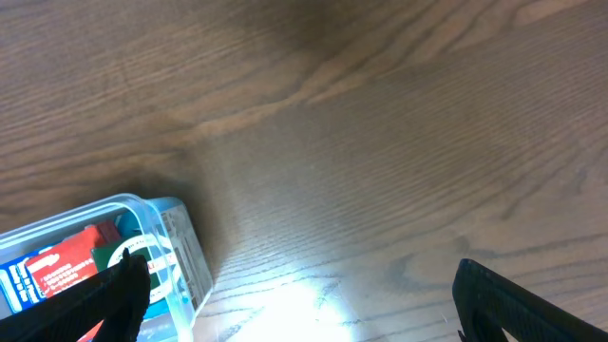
Could you tell me how far to the left or right the container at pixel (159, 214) is from the fingers? Left 11.8 cm
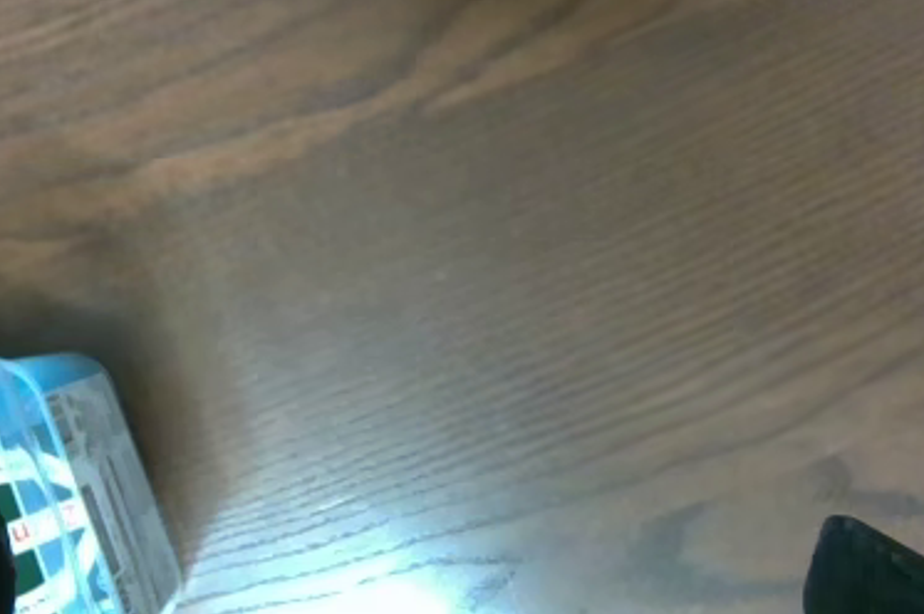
Could you tell me how far to the left or right the container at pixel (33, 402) is from the fingers? Left 11.8 cm
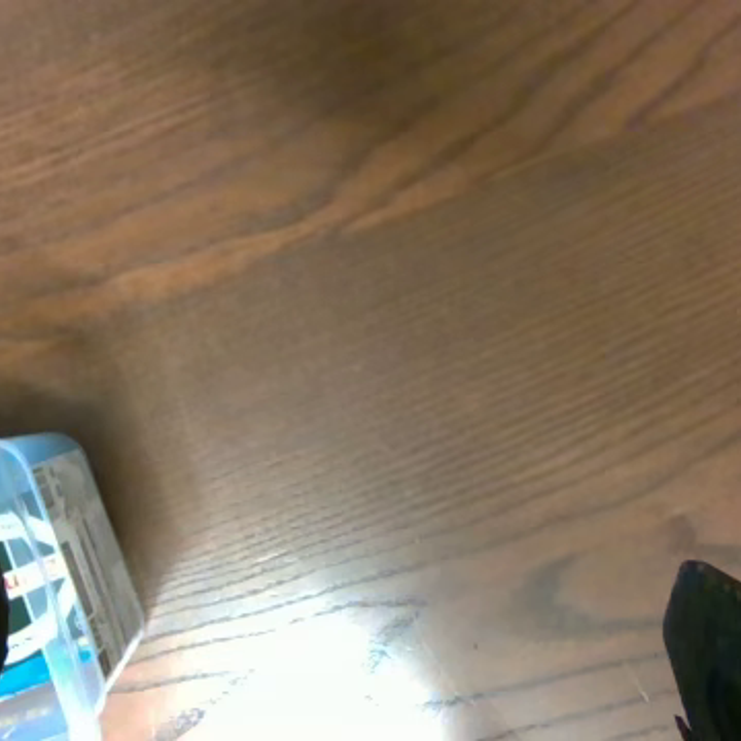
Could you tell me how far to the left or right the container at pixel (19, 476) is from the fingers? Left 12.2 cm
